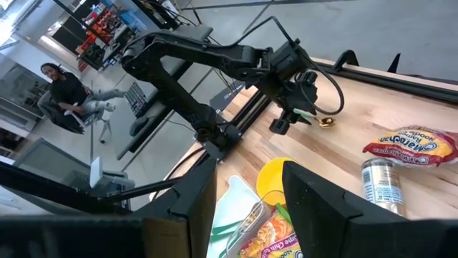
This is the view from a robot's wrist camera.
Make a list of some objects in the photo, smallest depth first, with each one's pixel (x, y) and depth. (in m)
orange noodle packet: [411, 145]; 0.405 m
silver tin can: [381, 180]; 0.408 m
orange noodle packet: [276, 237]; 0.433 m
clear plastic container: [260, 212]; 0.488 m
yellow plate: [269, 185]; 0.570 m
light blue cutting board: [239, 200]; 0.633 m
black keyboard: [136, 98]; 1.333 m
office chair: [43, 158]; 1.552 m
office chair: [99, 177]; 1.574 m

